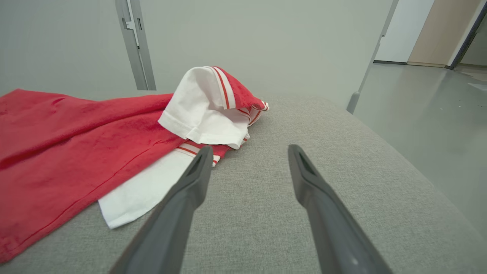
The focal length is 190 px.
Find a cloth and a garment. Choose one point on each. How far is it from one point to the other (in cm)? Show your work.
Cloth: at (212, 110), depth ≈ 27.2 cm
Garment: at (78, 143), depth ≈ 22.2 cm
Gap in the image plane ≈ 16.1 cm
Depth gap = 27.2 - 22.2 = 5.0 cm
Total distance = √(gap in the image plane² + depth gap²) = √(16.1² + 5.0²) = 16.9 cm
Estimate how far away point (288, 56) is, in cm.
78.5
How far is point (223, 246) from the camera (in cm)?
17.4
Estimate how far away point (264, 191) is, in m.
0.223
